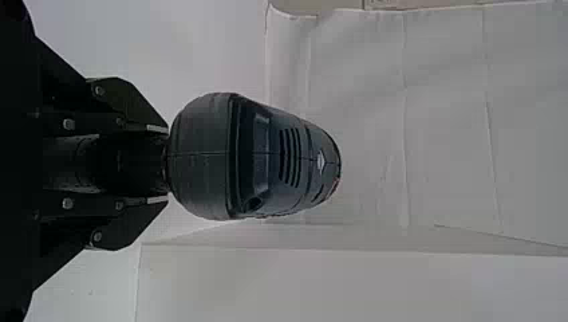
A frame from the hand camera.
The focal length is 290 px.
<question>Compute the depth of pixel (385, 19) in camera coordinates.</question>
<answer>91.5 cm.</answer>
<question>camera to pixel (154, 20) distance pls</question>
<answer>30.6 cm.</answer>
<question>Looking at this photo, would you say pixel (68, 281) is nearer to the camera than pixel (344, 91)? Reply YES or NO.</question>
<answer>YES.</answer>
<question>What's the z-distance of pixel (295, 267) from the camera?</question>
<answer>24.8 cm.</answer>
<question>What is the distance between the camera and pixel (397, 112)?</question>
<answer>85.9 cm.</answer>
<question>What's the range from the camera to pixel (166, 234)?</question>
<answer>31.5 cm.</answer>
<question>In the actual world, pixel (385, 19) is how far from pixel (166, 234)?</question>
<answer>92.2 cm.</answer>
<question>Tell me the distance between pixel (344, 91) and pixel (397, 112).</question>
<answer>16.7 cm.</answer>
